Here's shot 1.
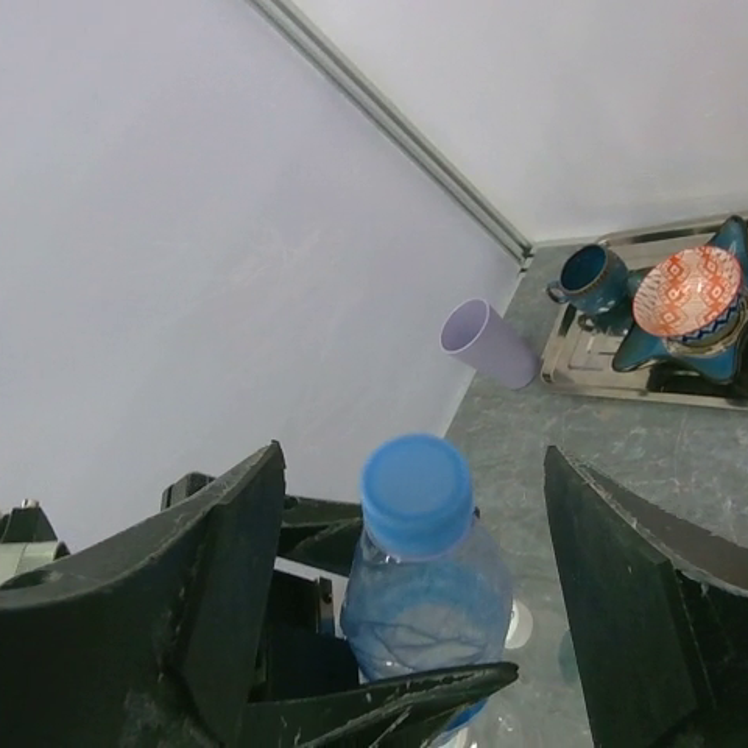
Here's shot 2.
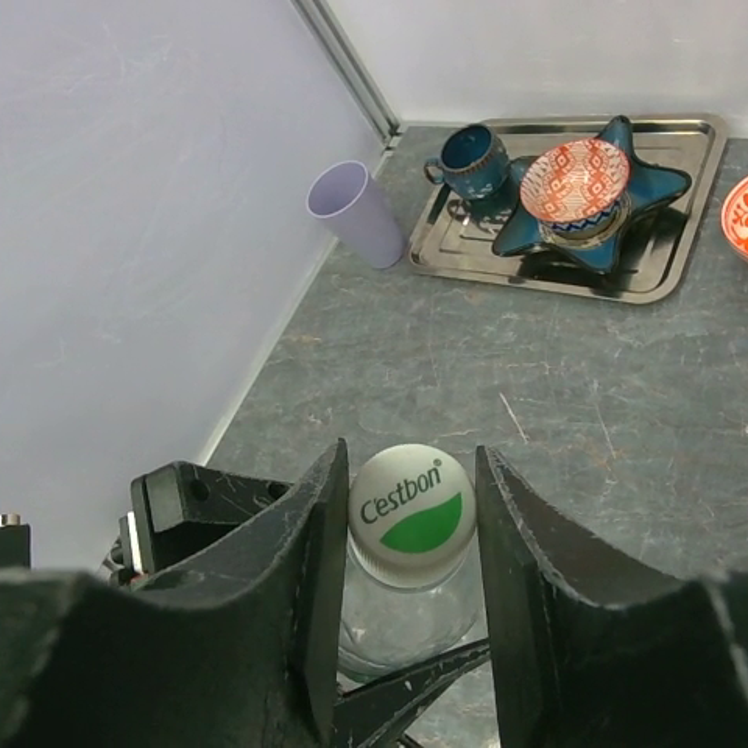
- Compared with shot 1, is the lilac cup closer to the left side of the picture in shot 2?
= yes
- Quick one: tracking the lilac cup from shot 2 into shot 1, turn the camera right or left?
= right
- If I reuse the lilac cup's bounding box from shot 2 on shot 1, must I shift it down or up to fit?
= down
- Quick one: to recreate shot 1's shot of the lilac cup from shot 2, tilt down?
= no
